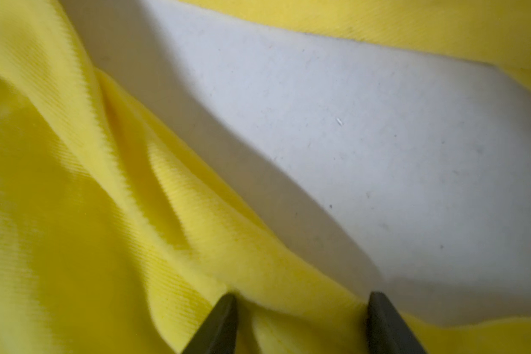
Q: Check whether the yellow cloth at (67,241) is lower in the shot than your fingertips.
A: no
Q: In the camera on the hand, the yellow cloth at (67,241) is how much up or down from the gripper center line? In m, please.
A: up: 0.016
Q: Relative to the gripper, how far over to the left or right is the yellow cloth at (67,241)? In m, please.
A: left: 0.079
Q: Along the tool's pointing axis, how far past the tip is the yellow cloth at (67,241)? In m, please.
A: 0.014
